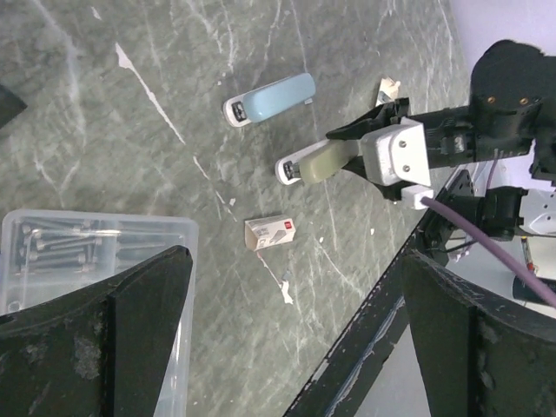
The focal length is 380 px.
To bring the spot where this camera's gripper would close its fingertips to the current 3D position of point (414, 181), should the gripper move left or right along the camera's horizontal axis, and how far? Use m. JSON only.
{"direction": "right", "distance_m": 0.104}

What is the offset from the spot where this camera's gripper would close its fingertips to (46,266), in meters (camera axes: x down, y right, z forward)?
(0.022, -0.166, 0.122)

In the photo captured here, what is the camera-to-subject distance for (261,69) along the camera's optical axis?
41.8 centimetres

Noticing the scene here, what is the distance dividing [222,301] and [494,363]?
35.2cm

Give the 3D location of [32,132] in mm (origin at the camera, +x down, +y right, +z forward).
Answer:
(-57, -183, 295)

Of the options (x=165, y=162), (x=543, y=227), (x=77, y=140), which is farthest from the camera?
(x=543, y=227)

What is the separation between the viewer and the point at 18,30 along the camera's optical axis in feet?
0.941

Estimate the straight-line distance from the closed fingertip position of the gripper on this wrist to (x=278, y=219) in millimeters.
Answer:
274

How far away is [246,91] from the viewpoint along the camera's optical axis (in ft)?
1.339

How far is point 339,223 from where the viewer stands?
50.8cm

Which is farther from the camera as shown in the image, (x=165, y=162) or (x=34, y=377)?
(x=165, y=162)

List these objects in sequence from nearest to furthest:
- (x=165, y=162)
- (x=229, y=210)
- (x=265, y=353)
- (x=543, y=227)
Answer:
(x=165, y=162) → (x=229, y=210) → (x=265, y=353) → (x=543, y=227)

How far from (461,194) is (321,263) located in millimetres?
391

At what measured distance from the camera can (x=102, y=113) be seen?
1.060 ft

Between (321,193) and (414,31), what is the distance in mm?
341

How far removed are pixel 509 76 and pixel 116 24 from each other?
0.319m

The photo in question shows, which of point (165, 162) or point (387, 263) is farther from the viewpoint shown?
point (387, 263)

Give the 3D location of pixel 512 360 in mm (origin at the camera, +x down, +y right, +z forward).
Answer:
(28, 43, 65)

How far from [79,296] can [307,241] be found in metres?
0.384

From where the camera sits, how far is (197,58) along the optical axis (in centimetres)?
37.2

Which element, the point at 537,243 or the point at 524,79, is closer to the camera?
the point at 524,79

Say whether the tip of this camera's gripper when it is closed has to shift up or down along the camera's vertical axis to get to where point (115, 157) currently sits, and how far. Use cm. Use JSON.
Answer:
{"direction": "up", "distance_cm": 6.2}

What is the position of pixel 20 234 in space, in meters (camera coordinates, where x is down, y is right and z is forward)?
(0.018, -0.169, 0.260)

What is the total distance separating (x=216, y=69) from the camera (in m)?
0.385

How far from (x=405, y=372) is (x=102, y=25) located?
0.638 meters

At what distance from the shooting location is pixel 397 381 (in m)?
0.607

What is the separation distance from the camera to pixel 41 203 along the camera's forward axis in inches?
11.81
